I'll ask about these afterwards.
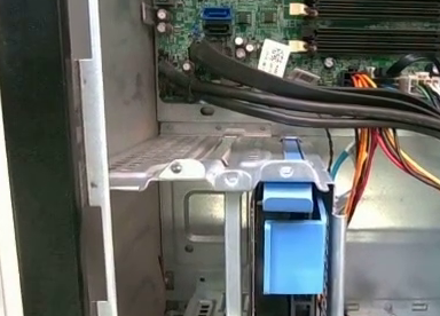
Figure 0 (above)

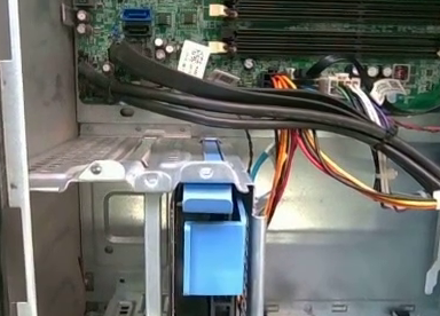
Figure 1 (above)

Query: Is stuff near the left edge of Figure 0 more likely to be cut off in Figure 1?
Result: yes
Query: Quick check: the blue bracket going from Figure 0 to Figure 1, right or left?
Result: left
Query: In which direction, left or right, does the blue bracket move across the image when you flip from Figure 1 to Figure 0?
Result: right
